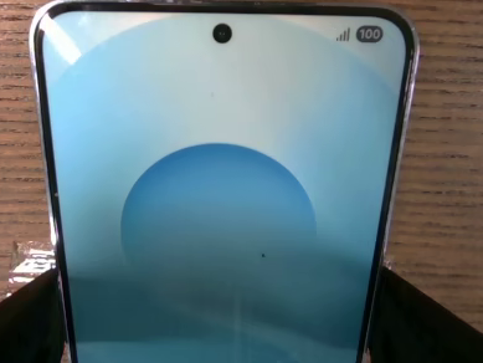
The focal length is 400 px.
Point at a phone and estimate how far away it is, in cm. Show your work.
Pixel: (224, 107)
Edge pixels: (49, 183), (394, 183)
Size in the image = 394 - 49 = 345 px
Physical size ≈ 7.0 cm
Depth = focal length * physical size / size in the image = 400 * 7.0 / 345 = 8.1 cm
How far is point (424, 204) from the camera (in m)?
0.090
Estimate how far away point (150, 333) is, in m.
0.089
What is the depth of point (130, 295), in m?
0.086
